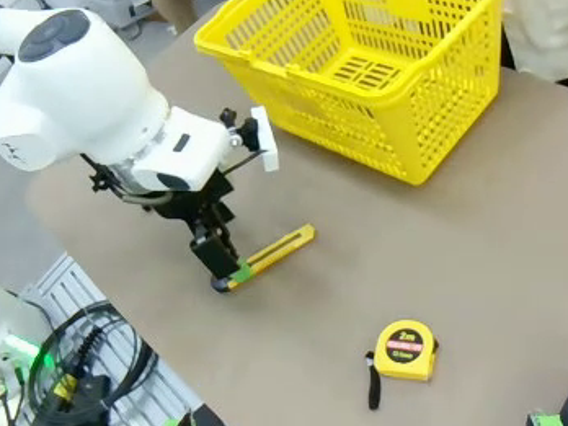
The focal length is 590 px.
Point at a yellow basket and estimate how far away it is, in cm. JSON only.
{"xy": [363, 43], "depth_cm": 89.0}
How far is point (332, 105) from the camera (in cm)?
64.9
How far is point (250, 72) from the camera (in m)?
0.711
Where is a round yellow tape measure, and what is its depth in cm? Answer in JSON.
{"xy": [407, 345], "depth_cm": 58.3}
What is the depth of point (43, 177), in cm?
102.6
